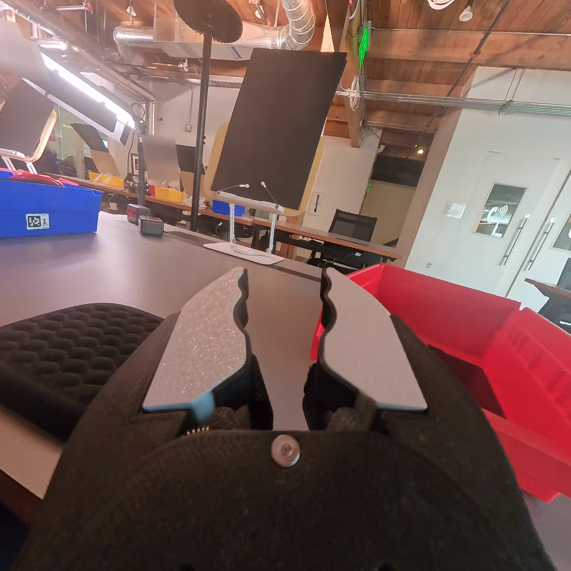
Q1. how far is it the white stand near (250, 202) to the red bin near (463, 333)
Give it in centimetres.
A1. 58.3cm

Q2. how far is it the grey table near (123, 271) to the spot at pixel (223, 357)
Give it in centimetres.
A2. 43.1cm

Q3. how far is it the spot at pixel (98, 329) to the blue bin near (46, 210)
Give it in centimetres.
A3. 44.9cm

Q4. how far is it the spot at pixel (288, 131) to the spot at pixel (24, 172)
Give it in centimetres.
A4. 67.1cm

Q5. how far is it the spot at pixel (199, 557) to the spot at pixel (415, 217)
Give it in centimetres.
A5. 549.0cm

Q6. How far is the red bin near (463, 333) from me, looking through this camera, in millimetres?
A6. 401mm

